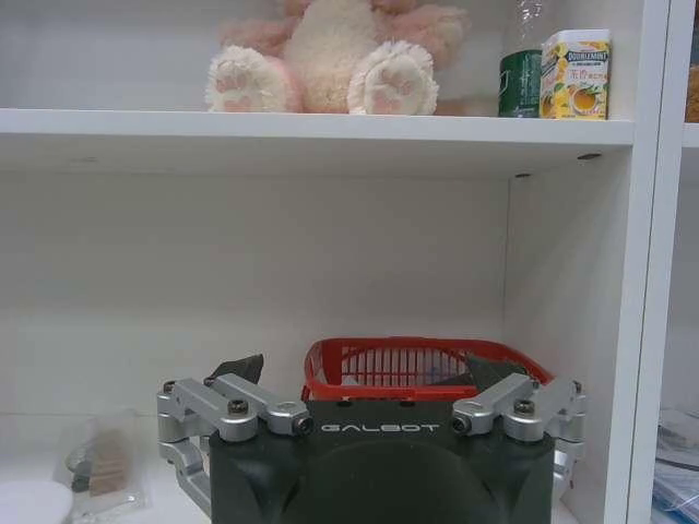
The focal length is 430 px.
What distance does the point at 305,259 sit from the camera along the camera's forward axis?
1.844ft

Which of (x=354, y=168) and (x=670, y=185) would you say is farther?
(x=354, y=168)

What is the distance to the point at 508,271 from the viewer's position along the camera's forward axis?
0.557 m

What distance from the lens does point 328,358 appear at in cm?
54.6

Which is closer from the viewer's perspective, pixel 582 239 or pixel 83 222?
pixel 582 239

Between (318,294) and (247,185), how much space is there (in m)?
0.169

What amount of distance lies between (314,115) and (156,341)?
15.88 inches

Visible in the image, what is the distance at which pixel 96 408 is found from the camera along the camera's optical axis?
0.577 metres

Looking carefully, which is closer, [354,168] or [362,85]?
[362,85]

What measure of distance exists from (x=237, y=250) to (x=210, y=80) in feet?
0.824

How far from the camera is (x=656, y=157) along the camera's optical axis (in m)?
0.321

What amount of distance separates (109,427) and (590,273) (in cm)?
55.5

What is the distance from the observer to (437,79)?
1.725 feet

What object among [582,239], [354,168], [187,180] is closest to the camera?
[582,239]

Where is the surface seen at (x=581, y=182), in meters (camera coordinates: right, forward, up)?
(0.218, 0.390, 0.076)

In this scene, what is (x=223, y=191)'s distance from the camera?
0.552 m

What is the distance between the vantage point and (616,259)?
1.110ft

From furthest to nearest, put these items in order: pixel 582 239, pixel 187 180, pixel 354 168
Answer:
pixel 187 180 > pixel 354 168 > pixel 582 239

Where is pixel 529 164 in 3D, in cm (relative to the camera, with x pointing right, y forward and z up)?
(18.4, 42.3, 10.1)

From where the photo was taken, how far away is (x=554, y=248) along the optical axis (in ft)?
1.443

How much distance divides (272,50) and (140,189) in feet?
0.830

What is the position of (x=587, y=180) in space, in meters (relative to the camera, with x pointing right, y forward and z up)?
(0.217, 0.380, 0.076)

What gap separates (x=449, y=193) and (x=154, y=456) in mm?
475
